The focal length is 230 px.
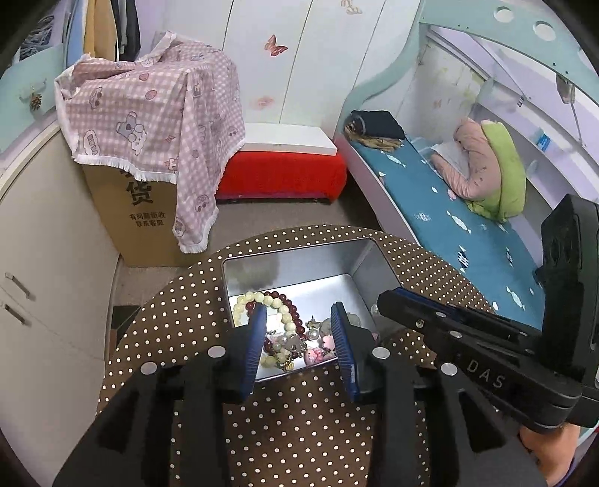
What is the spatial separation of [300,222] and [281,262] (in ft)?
3.73

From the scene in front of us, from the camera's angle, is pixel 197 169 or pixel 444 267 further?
pixel 197 169

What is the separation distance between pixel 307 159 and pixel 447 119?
1.33 m

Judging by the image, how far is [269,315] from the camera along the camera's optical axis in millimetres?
213

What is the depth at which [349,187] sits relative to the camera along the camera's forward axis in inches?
64.23

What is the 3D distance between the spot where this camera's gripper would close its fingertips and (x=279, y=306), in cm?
9.4

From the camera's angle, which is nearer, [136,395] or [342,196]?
[136,395]

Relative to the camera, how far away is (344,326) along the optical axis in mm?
102

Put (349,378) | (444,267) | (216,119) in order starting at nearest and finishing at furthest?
(349,378) → (444,267) → (216,119)

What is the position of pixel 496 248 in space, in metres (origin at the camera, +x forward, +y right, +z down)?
(0.938, 1.079, -0.015)

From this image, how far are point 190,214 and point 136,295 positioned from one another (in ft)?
1.95

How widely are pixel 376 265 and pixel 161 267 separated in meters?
1.06

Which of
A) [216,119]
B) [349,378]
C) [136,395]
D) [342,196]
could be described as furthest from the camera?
[342,196]

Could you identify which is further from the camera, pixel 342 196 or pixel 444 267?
pixel 342 196

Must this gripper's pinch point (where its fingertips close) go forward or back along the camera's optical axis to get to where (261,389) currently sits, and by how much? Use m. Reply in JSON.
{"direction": "forward", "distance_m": 0.045}

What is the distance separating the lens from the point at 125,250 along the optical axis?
32.56 inches

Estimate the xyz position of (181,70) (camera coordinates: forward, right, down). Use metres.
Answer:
(0.388, -0.297, -0.450)

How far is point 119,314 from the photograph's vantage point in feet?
2.52

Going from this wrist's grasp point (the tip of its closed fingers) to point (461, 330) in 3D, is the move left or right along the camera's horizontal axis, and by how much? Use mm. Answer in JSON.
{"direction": "right", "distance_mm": 83}

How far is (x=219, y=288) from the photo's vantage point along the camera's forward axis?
8.92 inches

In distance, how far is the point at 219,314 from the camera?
210mm

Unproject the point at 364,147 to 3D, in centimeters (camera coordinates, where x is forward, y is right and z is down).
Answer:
(121.2, 36.7, -60.5)

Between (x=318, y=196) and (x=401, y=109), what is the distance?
0.91m

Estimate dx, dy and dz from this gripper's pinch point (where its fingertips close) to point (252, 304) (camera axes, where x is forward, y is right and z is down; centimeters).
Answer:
(8.1, -4.5, 1.5)

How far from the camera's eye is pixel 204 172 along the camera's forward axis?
23.78 inches

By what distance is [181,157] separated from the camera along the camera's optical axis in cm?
50.4

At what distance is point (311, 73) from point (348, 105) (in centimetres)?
32.1
